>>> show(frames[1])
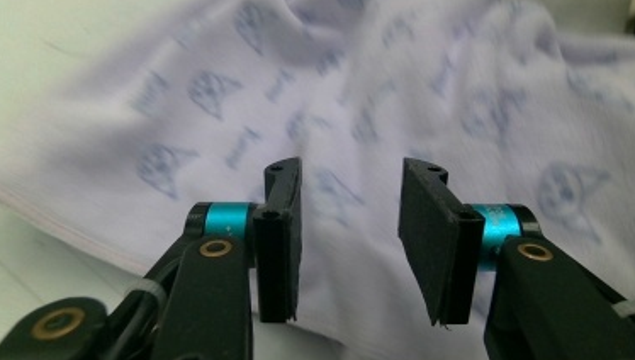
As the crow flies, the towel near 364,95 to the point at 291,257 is 13.9 centimeters.
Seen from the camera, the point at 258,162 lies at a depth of 18.1 centimeters.
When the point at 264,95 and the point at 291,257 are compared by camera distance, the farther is the point at 264,95.
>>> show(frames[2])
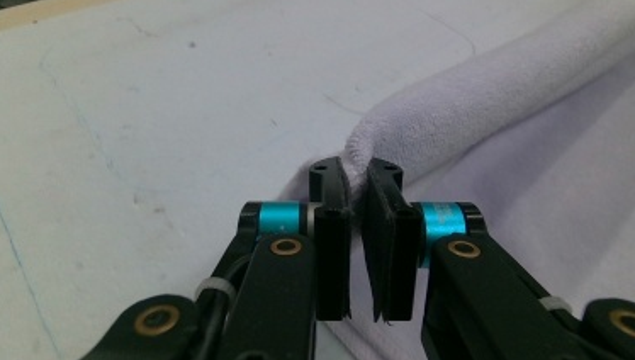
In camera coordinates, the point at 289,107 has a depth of 23.6 centimeters.
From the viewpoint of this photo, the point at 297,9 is 31.1 centimeters away.
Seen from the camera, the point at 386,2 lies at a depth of 33.0 centimeters.
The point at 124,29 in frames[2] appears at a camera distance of 27.5 centimeters.
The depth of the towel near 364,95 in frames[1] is 19.9 centimeters.
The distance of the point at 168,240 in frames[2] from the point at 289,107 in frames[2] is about 11.0 centimeters.
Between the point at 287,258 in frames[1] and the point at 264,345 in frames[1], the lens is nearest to the point at 287,258 in frames[1].
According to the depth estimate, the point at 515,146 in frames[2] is 21.4 centimeters from the camera.
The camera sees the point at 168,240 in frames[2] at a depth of 17.5 centimeters.
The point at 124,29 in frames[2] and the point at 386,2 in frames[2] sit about 22.1 centimeters from each other.
